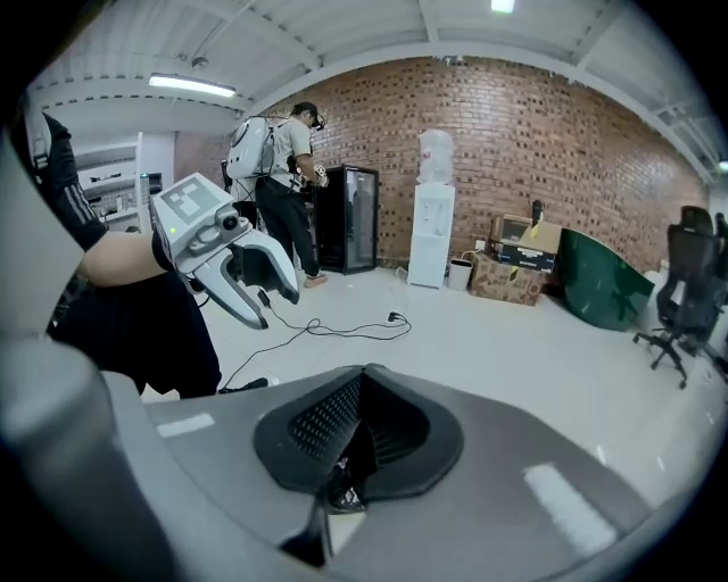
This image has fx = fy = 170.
Out of pixel (458, 150) and pixel (379, 175), which is closer in? It looks like pixel (458, 150) is nearer.
the depth at pixel (208, 241)? Use meters. Depth: 0.15 m.
So how far away from us is pixel (522, 313) in this picture? Use meters. Its depth is about 1.04 m.
How much distance separates the camera from pixel (460, 251)? Use meters. 1.62 m from the camera.
how far away is pixel (421, 274) from the camera in this shot
Use meters. Depth: 1.46 m.
Could you work out the distance between pixel (460, 251) and pixel (421, 274)? Use meters. Roughly 0.57 m in a straight line.
